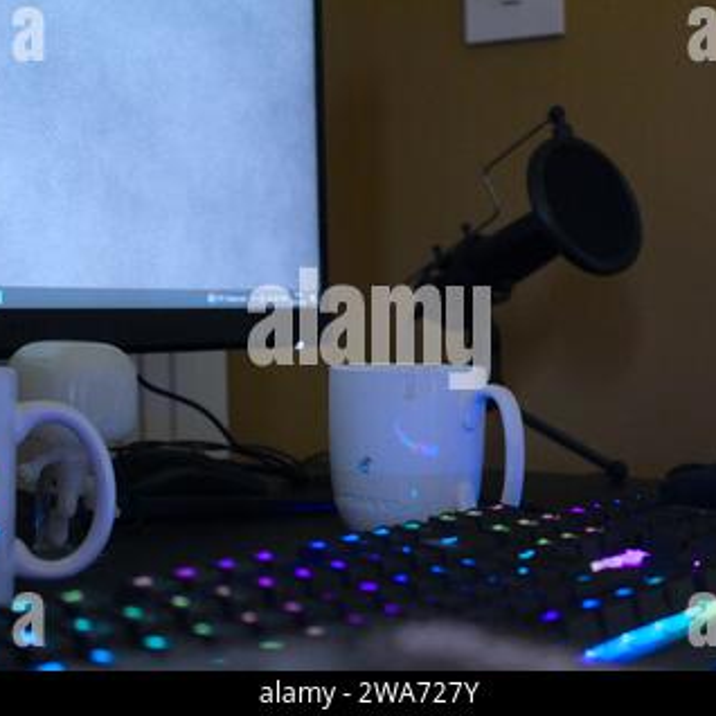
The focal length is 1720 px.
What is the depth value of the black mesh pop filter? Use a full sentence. By my estimate, the black mesh pop filter is 119.1 centimeters from the camera.
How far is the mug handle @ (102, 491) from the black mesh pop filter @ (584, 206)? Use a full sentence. The distance separating the mug handle @ (102, 491) and the black mesh pop filter @ (584, 206) is roughly 50.7 centimeters.
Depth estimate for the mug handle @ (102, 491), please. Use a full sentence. The range from the camera to the mug handle @ (102, 491) is 79.7 centimeters.
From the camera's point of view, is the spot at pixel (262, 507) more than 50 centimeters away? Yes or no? Yes
